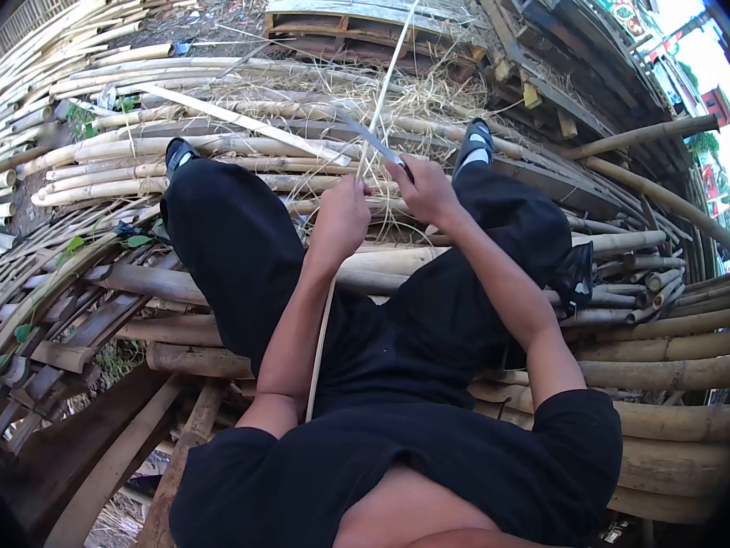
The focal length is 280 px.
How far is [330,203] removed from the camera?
0.33 metres

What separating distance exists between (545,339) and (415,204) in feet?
0.85

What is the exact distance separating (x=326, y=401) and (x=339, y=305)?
15.4 cm

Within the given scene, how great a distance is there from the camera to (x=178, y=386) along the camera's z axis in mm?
522

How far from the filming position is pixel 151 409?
16.17 inches

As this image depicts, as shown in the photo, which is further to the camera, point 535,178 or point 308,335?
point 535,178

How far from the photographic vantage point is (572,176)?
0.92 m

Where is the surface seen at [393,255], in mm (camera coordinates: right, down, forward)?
(62, -41, 607)

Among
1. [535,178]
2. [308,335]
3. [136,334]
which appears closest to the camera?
[308,335]

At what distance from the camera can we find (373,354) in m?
0.39

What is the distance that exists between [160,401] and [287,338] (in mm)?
422

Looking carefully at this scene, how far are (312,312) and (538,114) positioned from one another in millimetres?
1700

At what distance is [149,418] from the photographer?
15.06 inches

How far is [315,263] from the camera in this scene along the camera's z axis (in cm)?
31.8

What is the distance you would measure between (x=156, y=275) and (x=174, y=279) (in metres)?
0.04

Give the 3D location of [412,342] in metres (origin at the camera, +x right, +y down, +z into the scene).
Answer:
(0.076, 0.109, 0.429)

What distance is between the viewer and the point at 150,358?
453mm

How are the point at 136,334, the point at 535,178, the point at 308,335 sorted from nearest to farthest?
the point at 308,335 → the point at 136,334 → the point at 535,178

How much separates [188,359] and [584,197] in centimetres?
149.6

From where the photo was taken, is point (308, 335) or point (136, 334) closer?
point (308, 335)

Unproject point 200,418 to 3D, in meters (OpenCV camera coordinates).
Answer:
(-0.320, 0.288, 0.427)

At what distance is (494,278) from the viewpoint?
0.36 m
